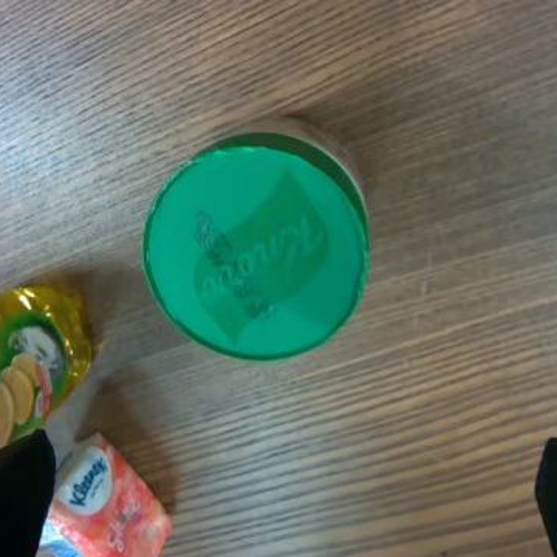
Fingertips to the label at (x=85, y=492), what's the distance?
Approx. 7.9 inches.
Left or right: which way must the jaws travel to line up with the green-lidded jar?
Left.
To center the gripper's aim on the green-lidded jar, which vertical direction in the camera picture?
Up.
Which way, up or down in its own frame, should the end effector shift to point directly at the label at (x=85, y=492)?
Down.
